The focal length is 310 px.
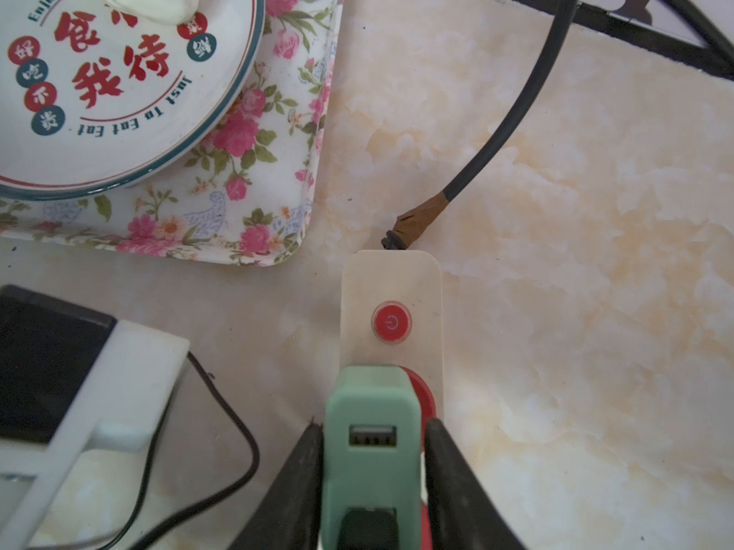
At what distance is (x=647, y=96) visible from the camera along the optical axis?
0.606ft

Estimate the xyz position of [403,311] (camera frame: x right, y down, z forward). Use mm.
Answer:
(17, 15, 140)

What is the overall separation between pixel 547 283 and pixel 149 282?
22.2cm

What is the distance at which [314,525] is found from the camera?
81 millimetres

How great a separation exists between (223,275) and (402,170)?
0.117m

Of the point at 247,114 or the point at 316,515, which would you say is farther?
the point at 247,114

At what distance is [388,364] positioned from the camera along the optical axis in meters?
0.138

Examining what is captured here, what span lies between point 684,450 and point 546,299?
95mm

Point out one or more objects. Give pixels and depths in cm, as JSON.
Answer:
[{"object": "floral tray", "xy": [249, 223], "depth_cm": 17.6}, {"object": "plate", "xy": [211, 95], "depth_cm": 17.1}, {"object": "green charger", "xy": [371, 467], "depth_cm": 8.3}, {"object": "beige power strip", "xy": [389, 280], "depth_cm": 14.3}]

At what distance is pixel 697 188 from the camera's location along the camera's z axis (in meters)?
0.175

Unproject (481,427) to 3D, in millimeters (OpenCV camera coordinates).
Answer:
(59, 73, 160)

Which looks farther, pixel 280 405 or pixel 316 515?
pixel 280 405

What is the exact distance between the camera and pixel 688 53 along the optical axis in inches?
7.67

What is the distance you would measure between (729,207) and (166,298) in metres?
0.325

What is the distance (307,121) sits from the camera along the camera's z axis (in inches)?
7.22

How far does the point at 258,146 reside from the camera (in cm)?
18.2

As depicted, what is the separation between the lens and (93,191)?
0.499ft

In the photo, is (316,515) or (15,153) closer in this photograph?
(316,515)
